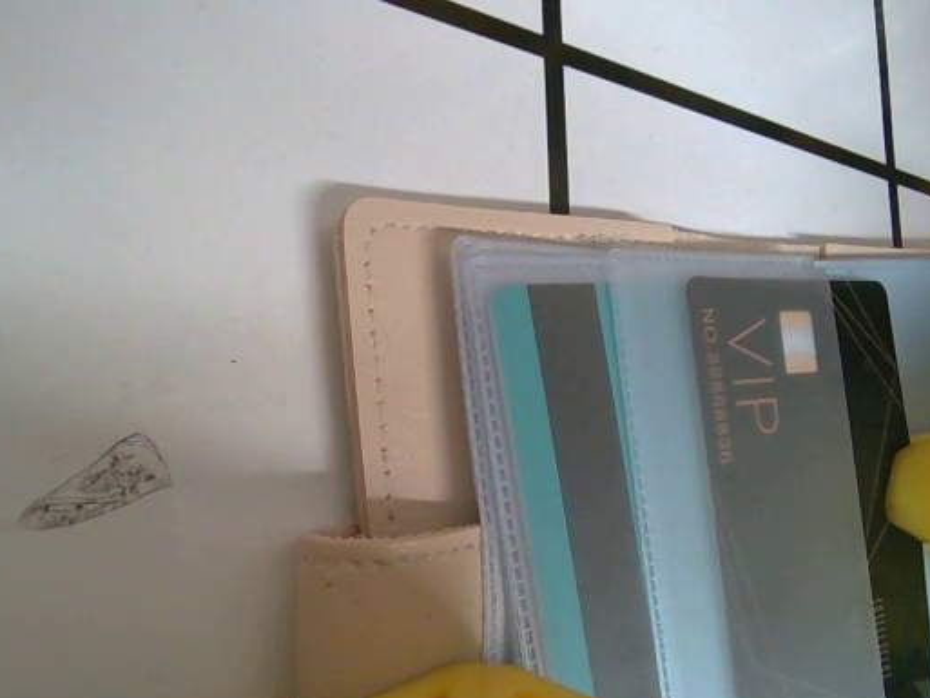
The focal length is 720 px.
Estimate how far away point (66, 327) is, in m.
0.078
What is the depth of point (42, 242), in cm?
7.7
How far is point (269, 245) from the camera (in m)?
0.090
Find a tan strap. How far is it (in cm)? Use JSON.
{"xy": [385, 617], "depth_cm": 8.3}
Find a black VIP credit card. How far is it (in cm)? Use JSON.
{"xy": [784, 508], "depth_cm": 11.8}
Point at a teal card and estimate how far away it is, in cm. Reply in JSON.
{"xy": [550, 490], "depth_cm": 9.5}
